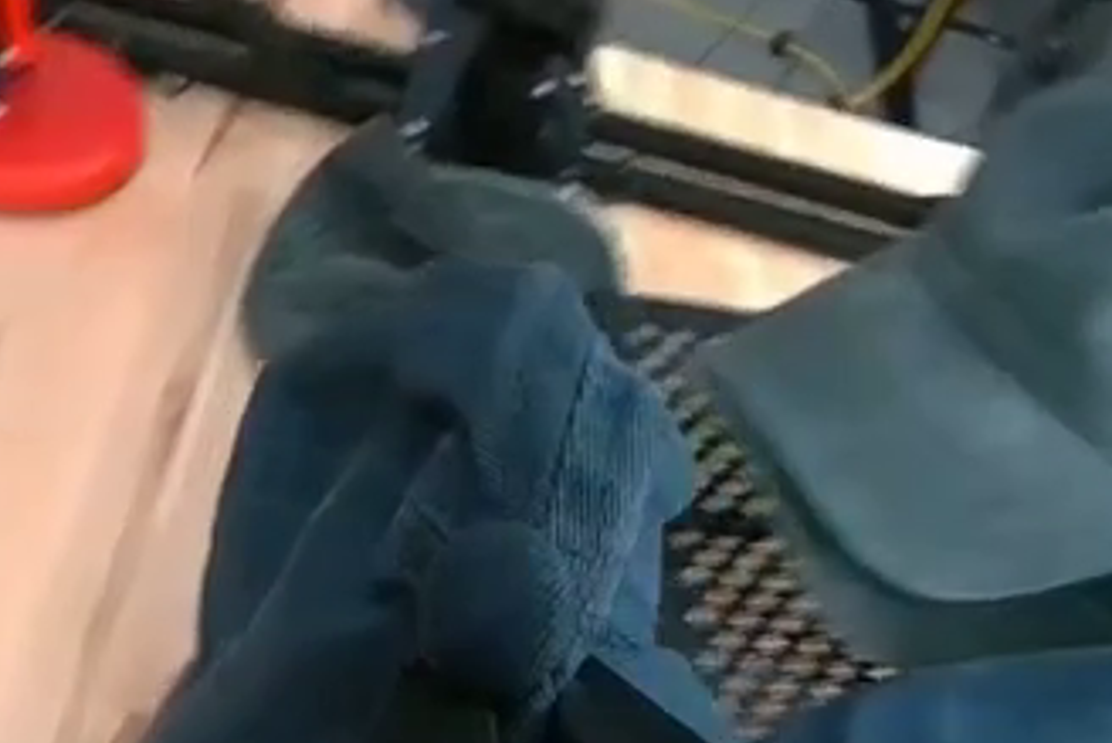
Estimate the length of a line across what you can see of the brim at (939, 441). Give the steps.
Actual size ≈ 13.6 cm
Endpoints: (780, 310), (1102, 575)
Size in pixels = √((1102 - 780)² + (575 - 310)²) = 417 px
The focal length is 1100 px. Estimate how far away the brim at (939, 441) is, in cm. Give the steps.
Distance = focal length × actual size / size in pixels = 1100 × 13.6 / 417 = 35.9 cm
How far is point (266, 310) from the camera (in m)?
0.593
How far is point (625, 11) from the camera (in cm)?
261.5
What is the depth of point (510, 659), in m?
0.090
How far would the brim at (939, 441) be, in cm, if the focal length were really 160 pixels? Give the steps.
Distance = focal length × actual size / size in pixels = 160 × 13.6 / 417 = 5.2 cm
